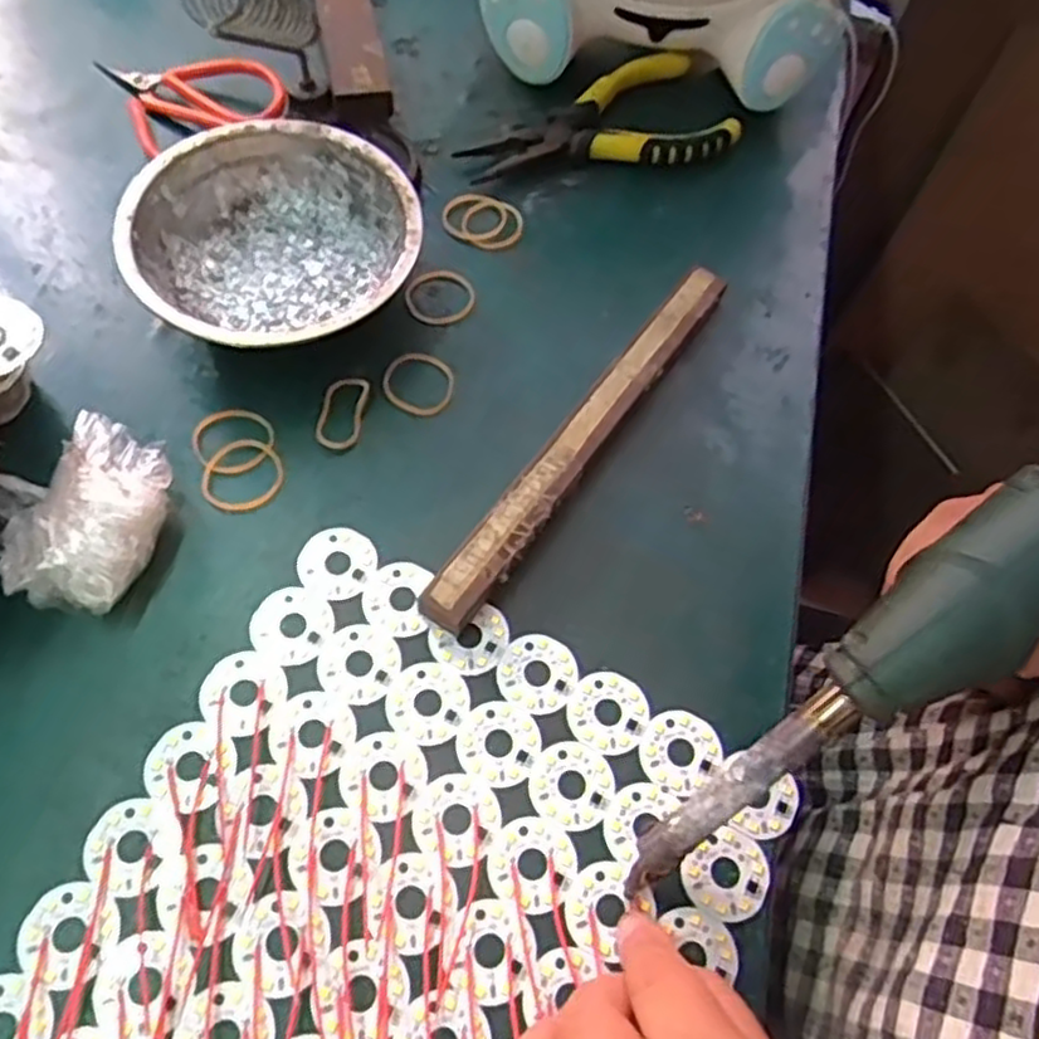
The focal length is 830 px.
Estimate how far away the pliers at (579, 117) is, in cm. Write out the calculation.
Edges: (453, 153), (742, 124)
Actual size across the line of sight: about 15.8 cm
Size in pixels = sqrt((742 - 453)^2 + (153 - 124)^2) = 290 px
Depth = focal length * actual size / size in pixels = 830 * 15.8 / 290 = 45.2 cm
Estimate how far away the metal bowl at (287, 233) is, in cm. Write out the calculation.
Edges: (111, 233), (423, 233)
Actual size across the line of sight: about 14.3 cm
Size in pixels = 423 - 111 = 312 px
Depth = focal length * actual size / size in pixels = 830 * 14.3 / 312 = 38.0 cm
